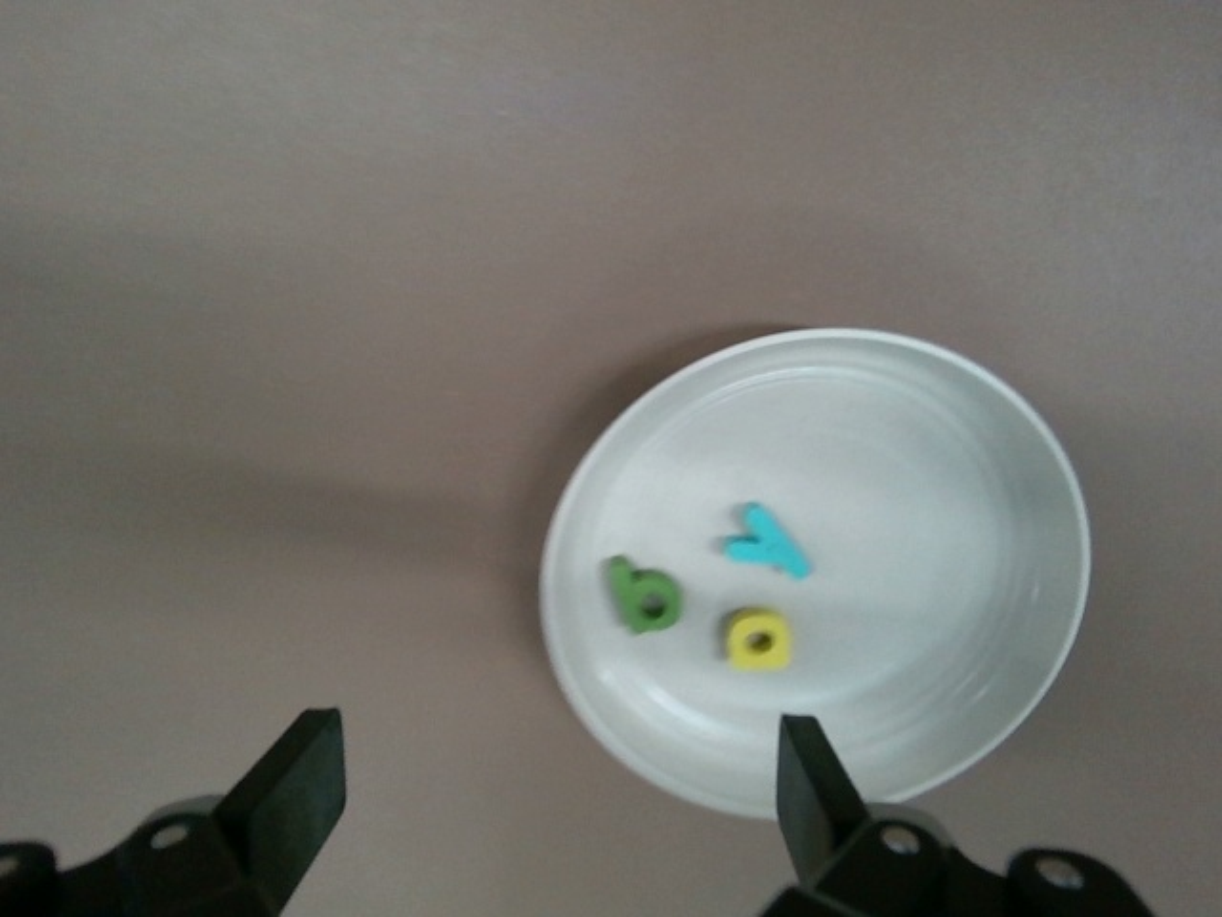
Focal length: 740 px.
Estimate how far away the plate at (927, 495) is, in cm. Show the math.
Actual span ≈ 19.7 cm
Edge pixels: (543, 606), (1088, 533)
Apparent span = √((1088 − 543)² + (606 − 533)²) = 550 px
Depth = focal length × actual span / apparent span = 740 × 19.7 / 550 = 26.5 cm
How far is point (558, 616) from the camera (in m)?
0.280
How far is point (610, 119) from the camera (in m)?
0.246
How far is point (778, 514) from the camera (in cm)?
28.3
